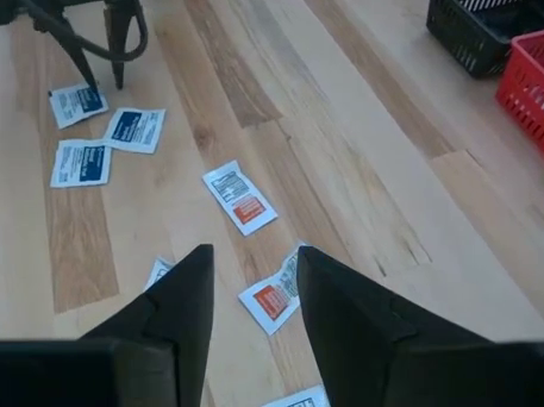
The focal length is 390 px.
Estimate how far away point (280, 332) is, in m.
0.25
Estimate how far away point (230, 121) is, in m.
0.35
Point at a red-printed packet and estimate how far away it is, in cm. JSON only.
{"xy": [247, 206], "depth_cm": 30.1}
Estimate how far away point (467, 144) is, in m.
0.33
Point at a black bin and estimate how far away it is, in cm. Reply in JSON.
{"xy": [466, 24], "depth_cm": 34.3}
